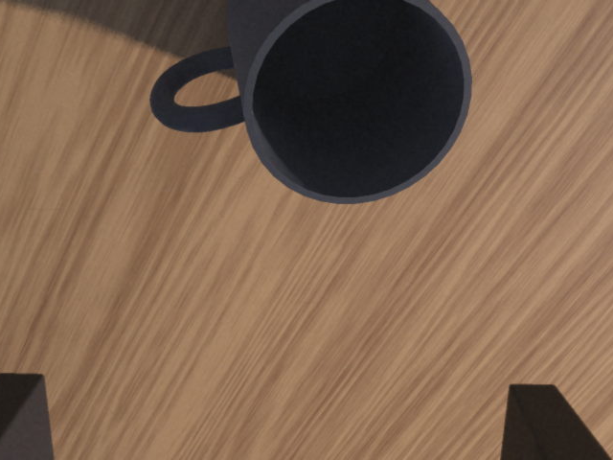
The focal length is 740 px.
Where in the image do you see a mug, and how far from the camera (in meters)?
(333,92), 0.369 meters

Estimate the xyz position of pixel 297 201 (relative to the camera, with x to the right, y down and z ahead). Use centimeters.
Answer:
(-0.5, -1.5, 40.5)

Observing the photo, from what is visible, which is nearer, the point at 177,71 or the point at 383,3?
the point at 177,71

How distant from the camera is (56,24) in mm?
335

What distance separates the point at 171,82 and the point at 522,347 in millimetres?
304

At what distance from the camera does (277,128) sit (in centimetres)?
31.9

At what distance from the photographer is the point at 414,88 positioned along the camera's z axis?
32.0 cm

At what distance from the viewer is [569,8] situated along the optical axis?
36.9 cm

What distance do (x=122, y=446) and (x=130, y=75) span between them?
25.5 centimetres

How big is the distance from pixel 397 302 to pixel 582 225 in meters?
0.120

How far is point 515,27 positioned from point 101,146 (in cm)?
21.6

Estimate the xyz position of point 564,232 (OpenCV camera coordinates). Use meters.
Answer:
(0.155, 0.001, 0.444)

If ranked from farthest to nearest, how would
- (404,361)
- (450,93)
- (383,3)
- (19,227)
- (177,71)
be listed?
(404,361) → (19,227) → (383,3) → (177,71) → (450,93)

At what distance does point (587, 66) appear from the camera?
1.271 feet

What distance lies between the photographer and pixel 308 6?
24.5 centimetres

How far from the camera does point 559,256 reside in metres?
0.454

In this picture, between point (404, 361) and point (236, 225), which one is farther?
point (404, 361)

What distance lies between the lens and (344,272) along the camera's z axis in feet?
1.429
